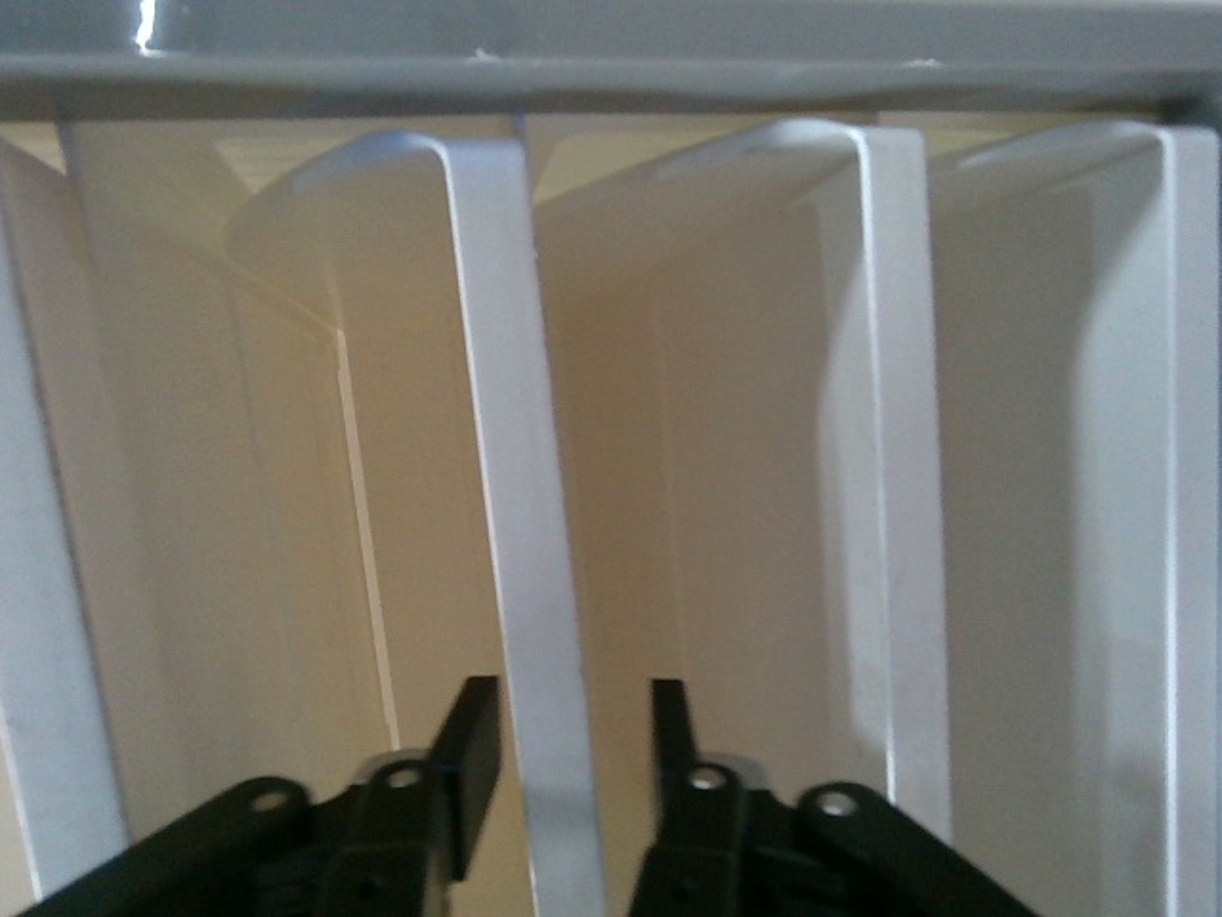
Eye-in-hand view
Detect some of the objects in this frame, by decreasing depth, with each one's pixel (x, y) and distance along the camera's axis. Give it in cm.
- white plastic divider: [741, 342]; 17.5 cm
- white plastic divider: [1075, 268]; 15.9 cm
- white plastic divider: [60, 797]; 10.0 cm
- gray metal bar: [58, 58]; 9.2 cm

